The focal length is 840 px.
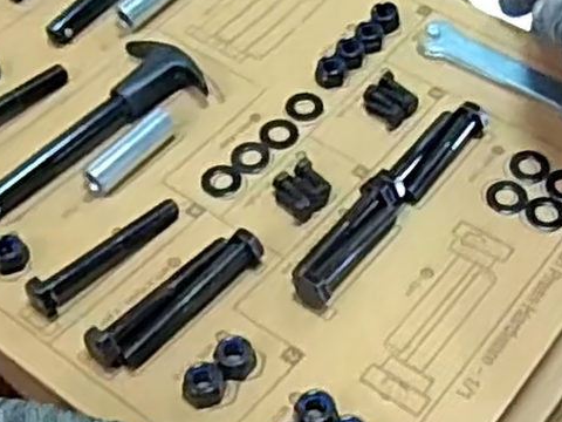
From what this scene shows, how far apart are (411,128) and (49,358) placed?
0.662 feet

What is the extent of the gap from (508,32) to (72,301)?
26.6cm

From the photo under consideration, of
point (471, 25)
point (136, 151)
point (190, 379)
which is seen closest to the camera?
point (190, 379)

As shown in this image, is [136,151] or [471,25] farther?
[471,25]

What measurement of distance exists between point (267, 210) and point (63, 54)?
0.155 metres

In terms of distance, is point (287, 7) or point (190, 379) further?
point (287, 7)

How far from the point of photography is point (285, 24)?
0.474 meters

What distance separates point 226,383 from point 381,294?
7.7 centimetres

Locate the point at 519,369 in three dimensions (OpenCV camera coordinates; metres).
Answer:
(0.096, 0.064, 0.333)

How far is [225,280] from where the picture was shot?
14.18 inches

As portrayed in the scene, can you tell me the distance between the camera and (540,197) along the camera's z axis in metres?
0.389

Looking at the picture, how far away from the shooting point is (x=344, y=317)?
353 millimetres

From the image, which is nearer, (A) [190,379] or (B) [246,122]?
(A) [190,379]

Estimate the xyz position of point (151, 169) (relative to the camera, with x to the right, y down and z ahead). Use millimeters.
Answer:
(-62, -20, 414)

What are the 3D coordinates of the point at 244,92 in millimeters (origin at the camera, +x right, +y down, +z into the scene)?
(-19, -62, 444)

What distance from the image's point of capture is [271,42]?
466 mm

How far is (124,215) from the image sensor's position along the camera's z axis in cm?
39.7

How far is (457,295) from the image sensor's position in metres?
0.358

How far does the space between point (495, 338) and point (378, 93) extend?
14.8 cm

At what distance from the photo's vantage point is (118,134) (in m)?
0.422

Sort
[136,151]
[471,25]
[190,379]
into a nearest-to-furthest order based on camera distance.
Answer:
[190,379] < [136,151] < [471,25]

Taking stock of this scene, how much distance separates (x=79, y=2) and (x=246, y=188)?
0.534ft

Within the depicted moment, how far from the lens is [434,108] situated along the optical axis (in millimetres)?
424
